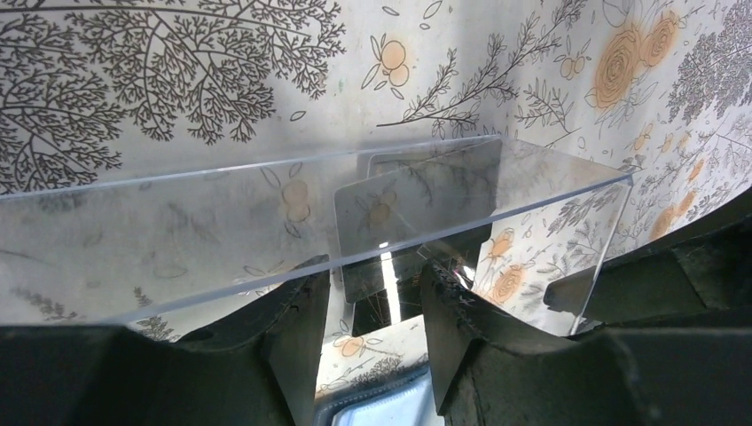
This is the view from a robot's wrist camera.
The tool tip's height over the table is 1.7 centimeters.
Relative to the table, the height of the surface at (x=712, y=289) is 9.2 centimeters.
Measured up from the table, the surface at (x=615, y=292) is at 6.7 centimeters.
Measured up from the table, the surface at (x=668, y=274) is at 8.0 centimeters.
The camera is 12.1 centimeters above the table.
